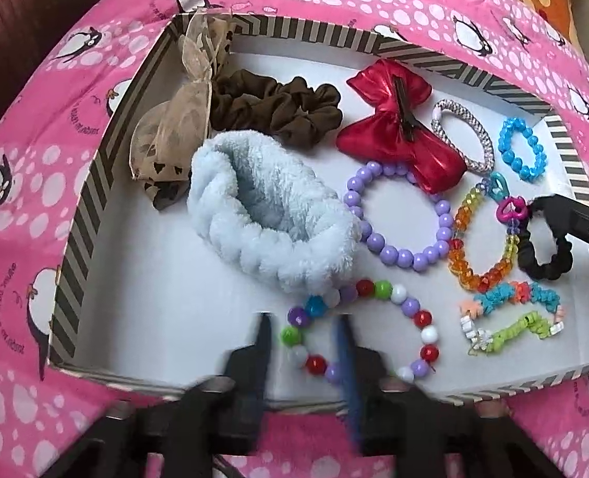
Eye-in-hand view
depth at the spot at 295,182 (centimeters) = 12.5
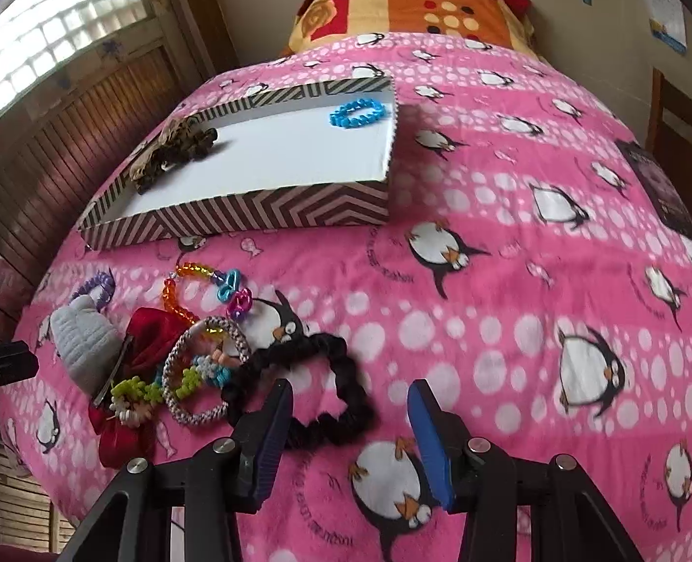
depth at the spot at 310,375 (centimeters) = 14.7
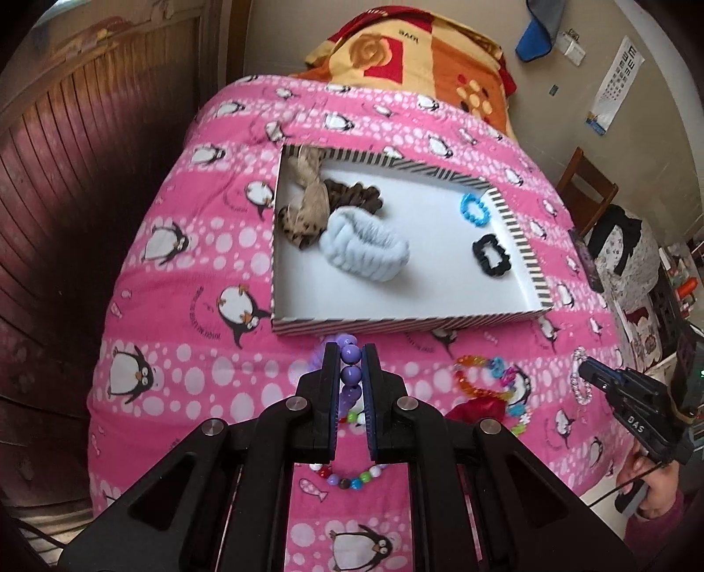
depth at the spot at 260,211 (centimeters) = 27.6
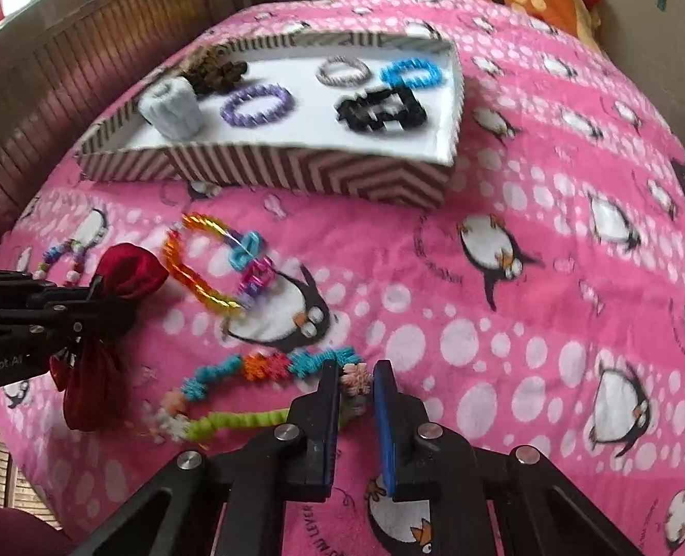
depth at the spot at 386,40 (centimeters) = 26.8
